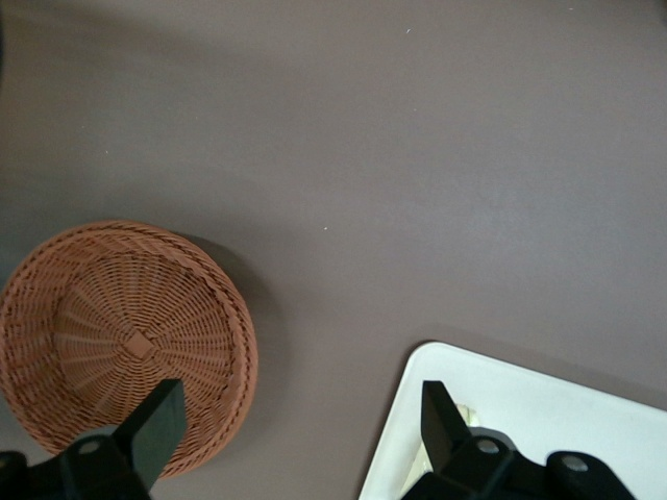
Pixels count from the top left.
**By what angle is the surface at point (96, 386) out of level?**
About 1°

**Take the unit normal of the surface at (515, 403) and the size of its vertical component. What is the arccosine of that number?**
About 0°

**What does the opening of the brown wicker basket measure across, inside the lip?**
About 27 centimeters

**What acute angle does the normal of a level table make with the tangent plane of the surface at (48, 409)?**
About 35°

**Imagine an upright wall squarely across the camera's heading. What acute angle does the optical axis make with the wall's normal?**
About 84°

